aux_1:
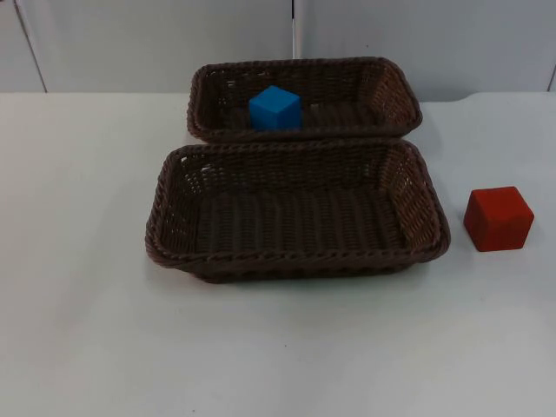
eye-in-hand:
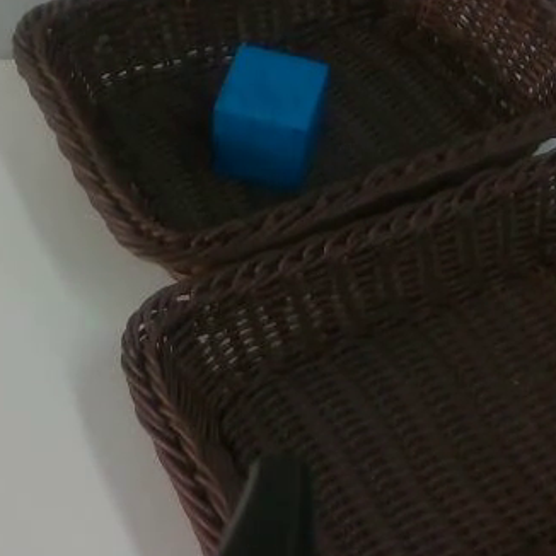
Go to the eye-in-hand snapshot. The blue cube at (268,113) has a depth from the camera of 20.7 inches.
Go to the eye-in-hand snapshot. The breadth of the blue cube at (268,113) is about 2.1 inches.
